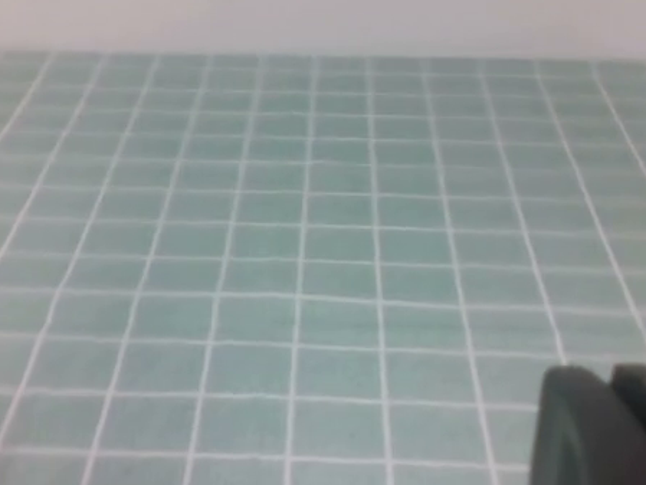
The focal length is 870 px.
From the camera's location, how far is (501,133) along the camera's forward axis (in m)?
0.70

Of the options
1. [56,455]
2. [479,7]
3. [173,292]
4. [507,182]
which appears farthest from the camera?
[479,7]

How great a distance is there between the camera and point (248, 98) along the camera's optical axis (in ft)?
2.48

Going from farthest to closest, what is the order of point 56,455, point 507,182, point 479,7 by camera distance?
1. point 479,7
2. point 507,182
3. point 56,455

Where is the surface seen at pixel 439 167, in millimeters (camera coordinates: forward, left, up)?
(661, -87, 56)

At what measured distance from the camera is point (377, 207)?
24.25 inches

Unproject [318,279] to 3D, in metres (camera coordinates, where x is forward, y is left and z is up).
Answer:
(0.546, 0.003, -0.023)

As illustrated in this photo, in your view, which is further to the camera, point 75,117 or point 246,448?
point 75,117

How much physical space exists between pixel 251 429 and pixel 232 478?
0.03 metres

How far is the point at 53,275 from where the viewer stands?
548mm

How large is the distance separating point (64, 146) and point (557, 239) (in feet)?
1.25

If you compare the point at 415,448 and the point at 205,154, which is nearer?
the point at 415,448

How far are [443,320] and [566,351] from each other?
69 millimetres

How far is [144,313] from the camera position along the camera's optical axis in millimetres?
517

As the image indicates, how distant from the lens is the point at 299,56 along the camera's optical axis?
82.3cm

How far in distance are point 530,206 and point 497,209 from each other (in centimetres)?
2.3

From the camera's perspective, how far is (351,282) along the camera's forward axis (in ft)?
1.78

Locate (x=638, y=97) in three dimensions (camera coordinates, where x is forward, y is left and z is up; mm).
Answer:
(752, -261, 120)

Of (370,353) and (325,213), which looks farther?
(325,213)

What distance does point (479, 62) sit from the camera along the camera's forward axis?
0.81 metres

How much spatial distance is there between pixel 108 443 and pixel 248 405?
0.242 ft

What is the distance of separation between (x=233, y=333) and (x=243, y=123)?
0.878ft

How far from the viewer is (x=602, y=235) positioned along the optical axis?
0.59 metres
